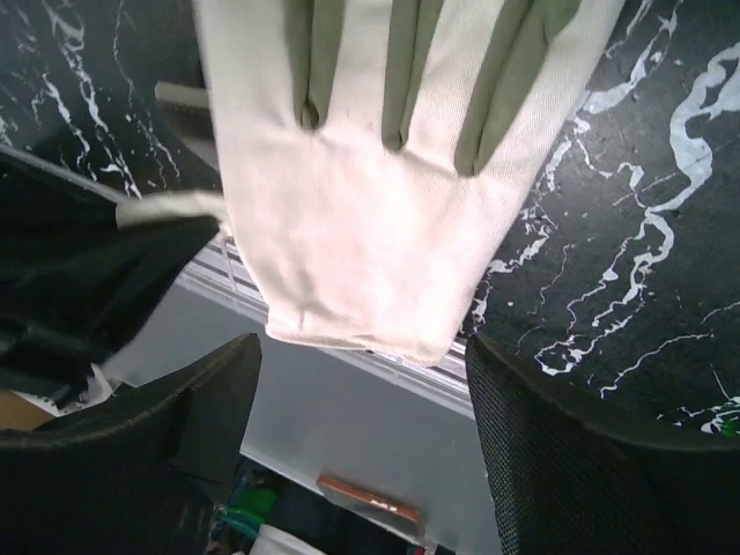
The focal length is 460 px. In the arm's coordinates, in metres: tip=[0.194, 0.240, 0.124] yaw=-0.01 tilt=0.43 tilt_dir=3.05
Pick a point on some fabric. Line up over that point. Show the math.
Fabric: at (378, 176)
Going straight down, the gripper lands at: (453, 186)
Gap right in the picture ≈ -0.034 m
Gap up in the picture ≈ 0.001 m
Picture right, in the arm's axes = (cos(yaw), sin(yaw)) = (cos(-0.01), sin(-0.01)) = (1.000, -0.010)
Picture up, in the arm's axes = (-sin(yaw), cos(yaw)) = (0.010, 1.000)
Move = gap right × picture right + gap up × picture up = -0.034 × (1.000, -0.010) + 0.001 × (0.010, 1.000) = (-0.034, 0.001) m
New position = tip + move = (0.194, 0.240) + (-0.034, 0.001) = (0.160, 0.241) m
Length of the move = √((-0.034)² + 0.001²) = 0.034 m
Lined up before moving (within 0.02 m)? 0.034 ≥ 0.02, so no
